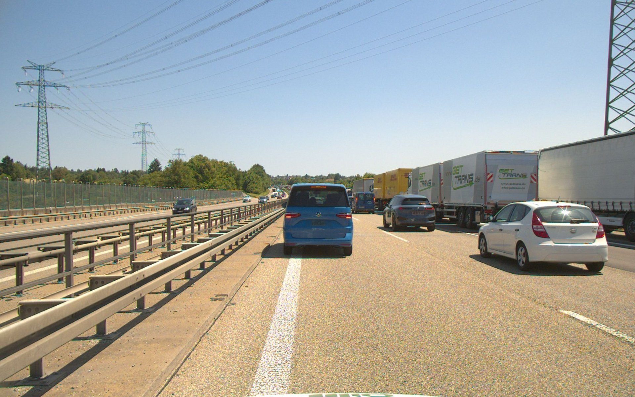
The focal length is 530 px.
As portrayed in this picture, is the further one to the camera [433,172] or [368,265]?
[433,172]

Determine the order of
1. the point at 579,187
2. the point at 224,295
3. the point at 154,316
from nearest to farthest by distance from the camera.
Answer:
the point at 154,316
the point at 224,295
the point at 579,187

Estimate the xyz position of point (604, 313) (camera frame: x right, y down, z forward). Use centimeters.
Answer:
(382, 153, 724)

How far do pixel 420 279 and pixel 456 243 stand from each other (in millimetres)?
8592

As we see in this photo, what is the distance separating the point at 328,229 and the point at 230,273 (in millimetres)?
4059

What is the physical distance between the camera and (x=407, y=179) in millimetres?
49026

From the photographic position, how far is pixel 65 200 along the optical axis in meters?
52.3

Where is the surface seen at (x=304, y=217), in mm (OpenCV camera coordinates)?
(-472, 544, 13720)

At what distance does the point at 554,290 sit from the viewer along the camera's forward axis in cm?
908

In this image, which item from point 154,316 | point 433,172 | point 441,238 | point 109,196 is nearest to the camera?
point 154,316

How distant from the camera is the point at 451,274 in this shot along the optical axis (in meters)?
10.8

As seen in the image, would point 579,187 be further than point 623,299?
Yes

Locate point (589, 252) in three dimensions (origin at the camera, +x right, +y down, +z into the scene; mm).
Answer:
(5489, 1131, 11007)

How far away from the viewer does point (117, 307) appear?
479 cm

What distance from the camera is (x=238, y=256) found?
1330 cm

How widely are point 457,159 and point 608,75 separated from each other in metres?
49.4

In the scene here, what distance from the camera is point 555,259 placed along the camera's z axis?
1105 cm

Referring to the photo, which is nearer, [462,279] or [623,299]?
[623,299]

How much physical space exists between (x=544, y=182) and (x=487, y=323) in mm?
22909

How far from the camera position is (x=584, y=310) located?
24.6 ft

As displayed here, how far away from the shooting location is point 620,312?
7.35 m

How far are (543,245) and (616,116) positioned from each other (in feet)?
211

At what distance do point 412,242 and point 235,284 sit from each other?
1072 centimetres
